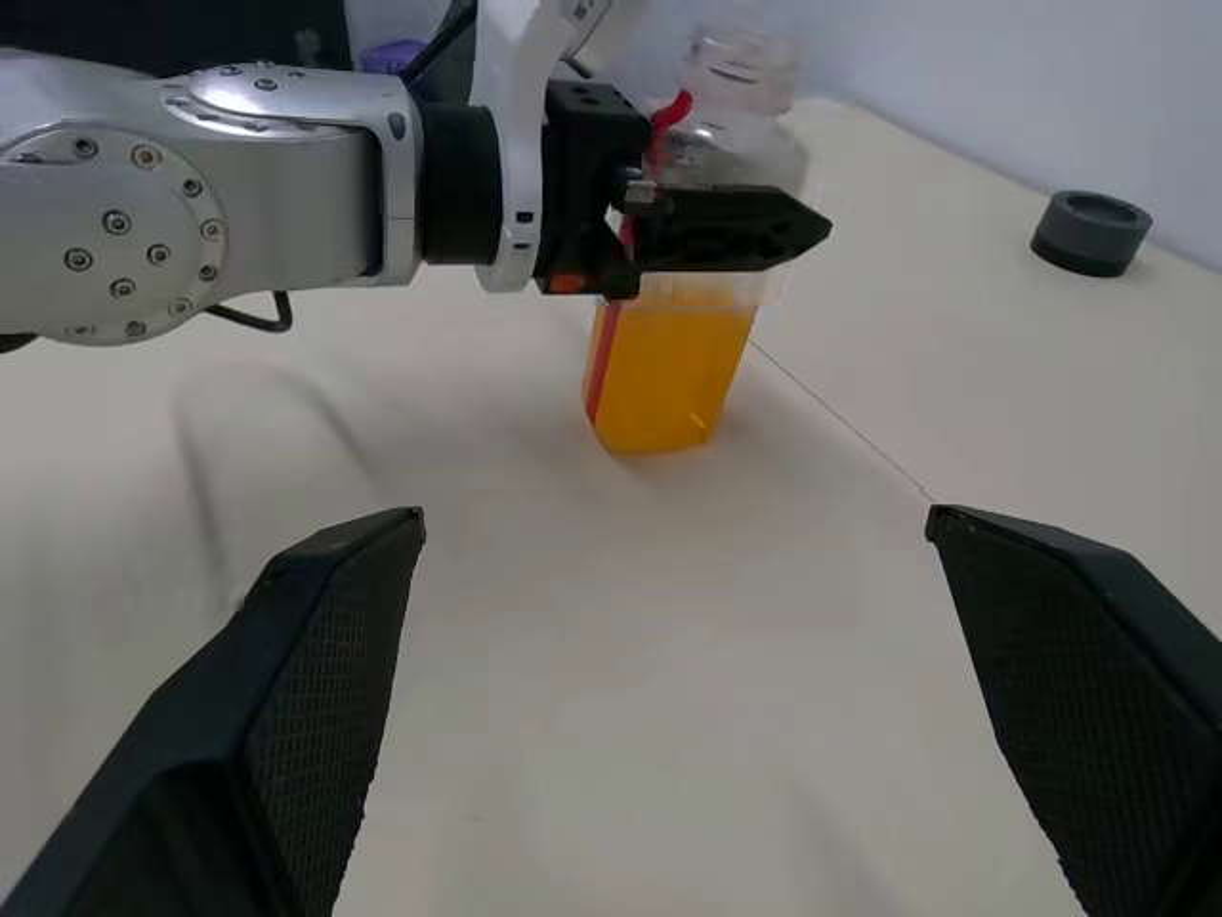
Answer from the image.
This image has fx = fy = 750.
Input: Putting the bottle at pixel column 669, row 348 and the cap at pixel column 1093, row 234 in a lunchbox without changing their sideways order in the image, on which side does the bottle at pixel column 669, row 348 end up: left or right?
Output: left
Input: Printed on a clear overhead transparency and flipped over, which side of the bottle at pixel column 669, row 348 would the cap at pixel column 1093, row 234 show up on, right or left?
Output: left
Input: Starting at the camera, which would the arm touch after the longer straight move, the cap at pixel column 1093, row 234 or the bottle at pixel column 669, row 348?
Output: the cap
